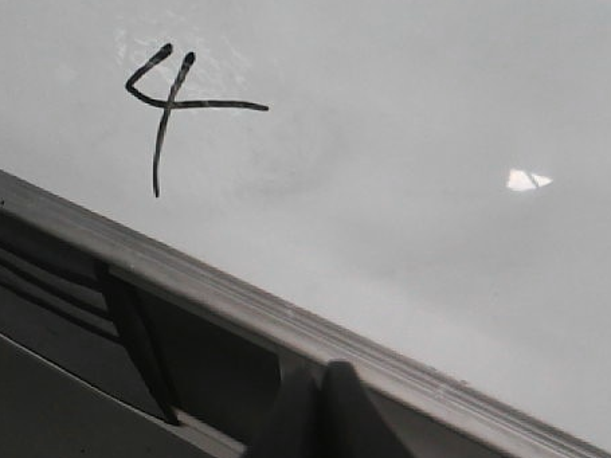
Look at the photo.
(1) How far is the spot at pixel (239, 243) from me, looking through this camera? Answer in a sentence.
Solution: In this image, the depth of the spot at pixel (239, 243) is roughly 29.9 cm.
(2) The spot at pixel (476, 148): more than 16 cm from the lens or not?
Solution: yes
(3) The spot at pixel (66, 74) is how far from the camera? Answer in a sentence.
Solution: The camera sees the spot at pixel (66, 74) at a depth of 32.4 cm.
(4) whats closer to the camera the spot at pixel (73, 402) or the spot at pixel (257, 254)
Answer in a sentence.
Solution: Between the spot at pixel (73, 402) and the spot at pixel (257, 254), the one that comes first in depth is the spot at pixel (257, 254).
